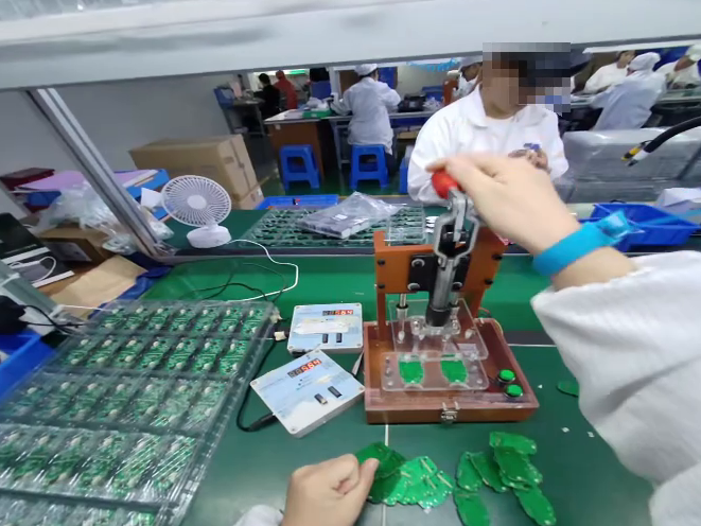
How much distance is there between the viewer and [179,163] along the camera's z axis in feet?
6.464

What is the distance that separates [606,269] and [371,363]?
11.52 inches

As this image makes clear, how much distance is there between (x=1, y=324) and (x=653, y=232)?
1.275 metres

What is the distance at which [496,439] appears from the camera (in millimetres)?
358

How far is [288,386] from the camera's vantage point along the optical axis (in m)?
0.425

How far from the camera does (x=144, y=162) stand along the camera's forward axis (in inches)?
78.13

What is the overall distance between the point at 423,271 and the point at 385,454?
286 mm

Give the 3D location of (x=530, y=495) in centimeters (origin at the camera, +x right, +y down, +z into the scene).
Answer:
(18.8, 31.8, 29.8)

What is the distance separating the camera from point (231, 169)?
212.2 cm

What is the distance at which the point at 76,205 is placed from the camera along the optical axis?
33.90 inches

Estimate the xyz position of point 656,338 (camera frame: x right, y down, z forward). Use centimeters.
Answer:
(16.7, 5.5, 17.3)

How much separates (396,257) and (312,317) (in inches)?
11.07

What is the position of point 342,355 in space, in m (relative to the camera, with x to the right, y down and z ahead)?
(-0.013, 0.191, 0.493)

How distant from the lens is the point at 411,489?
307mm

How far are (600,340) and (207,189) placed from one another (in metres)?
0.881

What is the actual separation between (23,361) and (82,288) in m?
0.335

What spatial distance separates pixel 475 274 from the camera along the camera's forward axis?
340mm

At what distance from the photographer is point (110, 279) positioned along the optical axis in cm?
83.1
